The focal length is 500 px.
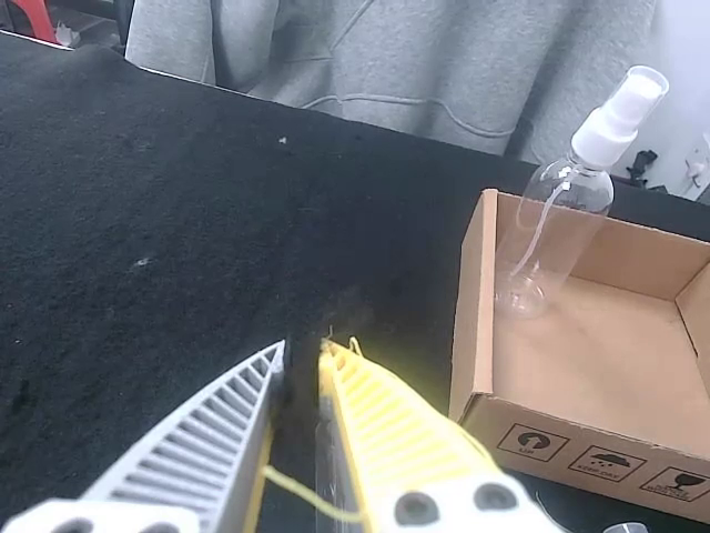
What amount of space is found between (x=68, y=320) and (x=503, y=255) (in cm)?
24.4

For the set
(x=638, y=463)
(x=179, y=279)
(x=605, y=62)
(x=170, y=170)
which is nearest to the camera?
(x=638, y=463)

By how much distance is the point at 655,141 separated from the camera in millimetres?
492

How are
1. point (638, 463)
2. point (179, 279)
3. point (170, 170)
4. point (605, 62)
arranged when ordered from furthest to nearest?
point (605, 62) → point (170, 170) → point (179, 279) → point (638, 463)

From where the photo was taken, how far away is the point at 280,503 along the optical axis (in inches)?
8.28

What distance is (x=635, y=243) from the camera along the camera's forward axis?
306 millimetres

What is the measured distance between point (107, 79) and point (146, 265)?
0.22 metres

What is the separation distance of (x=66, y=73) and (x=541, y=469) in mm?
453

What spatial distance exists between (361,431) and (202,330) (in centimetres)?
18.4

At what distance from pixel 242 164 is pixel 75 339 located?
0.17 m

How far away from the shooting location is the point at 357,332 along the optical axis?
0.28 m

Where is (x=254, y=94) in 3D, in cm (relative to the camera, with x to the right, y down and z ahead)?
(-10.9, -20.8, 63.2)

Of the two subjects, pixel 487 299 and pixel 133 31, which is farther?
pixel 133 31

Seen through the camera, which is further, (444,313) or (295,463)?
(444,313)

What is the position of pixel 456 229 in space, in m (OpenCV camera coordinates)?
(0.081, -0.023, 0.355)

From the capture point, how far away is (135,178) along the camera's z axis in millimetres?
344

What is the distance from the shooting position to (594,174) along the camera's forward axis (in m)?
0.25

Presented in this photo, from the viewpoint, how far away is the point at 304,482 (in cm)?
21.8

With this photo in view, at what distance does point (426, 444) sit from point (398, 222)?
0.874 ft

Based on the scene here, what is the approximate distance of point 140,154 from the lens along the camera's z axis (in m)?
0.36

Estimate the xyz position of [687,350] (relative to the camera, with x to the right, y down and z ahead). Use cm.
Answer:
(20.7, 5.3, 30.2)

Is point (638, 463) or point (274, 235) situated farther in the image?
point (274, 235)

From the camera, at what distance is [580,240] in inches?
10.51
